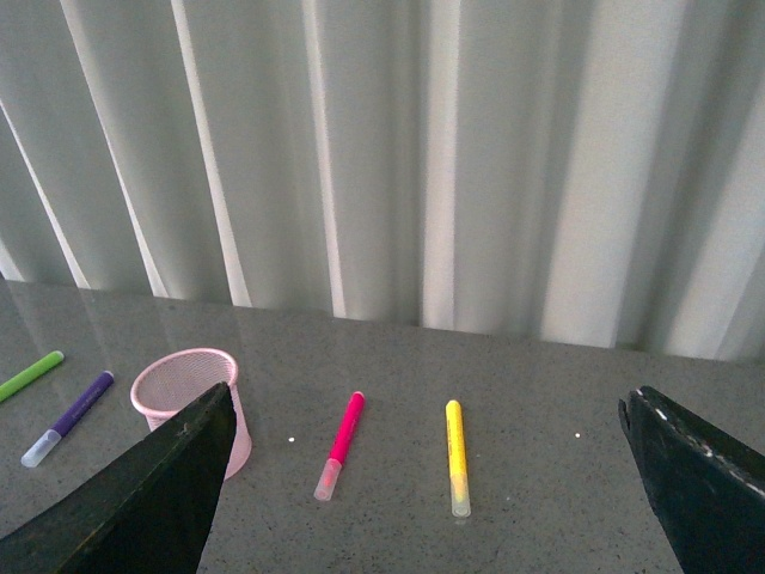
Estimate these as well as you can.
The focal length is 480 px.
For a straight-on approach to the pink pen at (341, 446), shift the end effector five centimetres left and thirty centimetres down.
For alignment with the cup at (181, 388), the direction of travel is left.
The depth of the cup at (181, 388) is forty-five centimetres.
